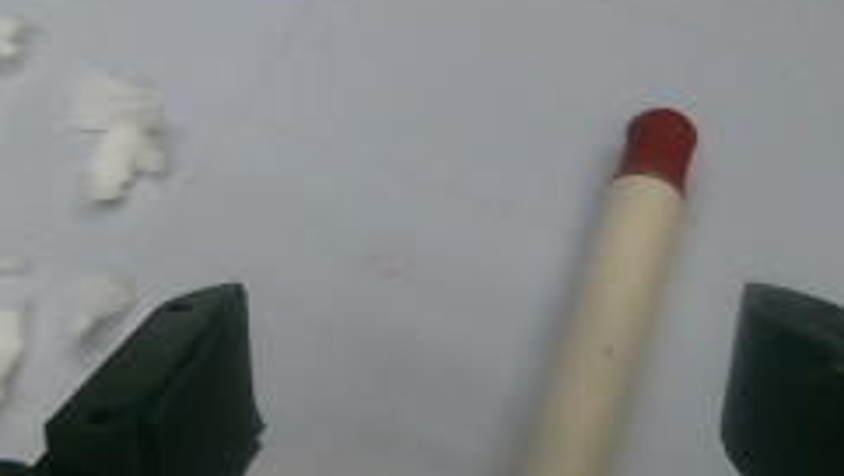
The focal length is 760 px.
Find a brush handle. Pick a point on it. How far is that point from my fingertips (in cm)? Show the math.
Where the fingertips would meet: at (489, 355), depth ≈ 11.2 cm
Brush handle: at (604, 344), depth ≈ 20.8 cm
Ahead = object depth − fingertip depth = 20.8 − 11.2 = 9.6 cm
Right of the fingertips ≈ 3.9 cm
Down from the fingertips ≈ 0.3 cm
Total distance = √(ahead² + right² + down²) = √(9.6² + 3.9² + 0.3²) = 10.4 cm
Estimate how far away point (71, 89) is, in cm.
24.4
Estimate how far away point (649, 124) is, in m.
0.237
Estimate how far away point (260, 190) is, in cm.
23.3
